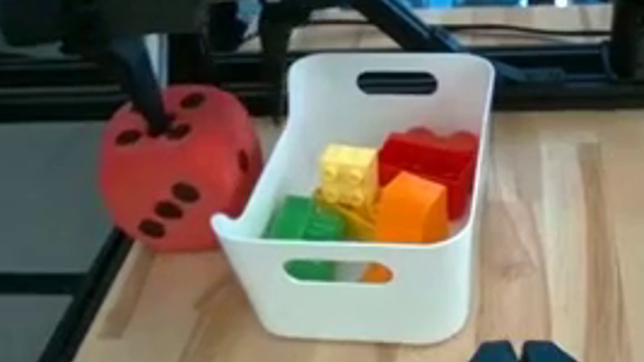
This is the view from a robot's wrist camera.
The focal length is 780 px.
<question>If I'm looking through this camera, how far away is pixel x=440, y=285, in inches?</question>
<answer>16in</answer>
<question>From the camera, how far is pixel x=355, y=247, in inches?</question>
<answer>15in</answer>
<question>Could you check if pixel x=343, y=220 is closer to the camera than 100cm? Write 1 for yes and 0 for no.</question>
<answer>1</answer>
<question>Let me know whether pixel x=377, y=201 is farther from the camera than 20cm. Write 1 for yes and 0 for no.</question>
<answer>1</answer>
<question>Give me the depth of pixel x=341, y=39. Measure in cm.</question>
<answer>72cm</answer>
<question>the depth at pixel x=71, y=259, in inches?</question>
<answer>75in</answer>
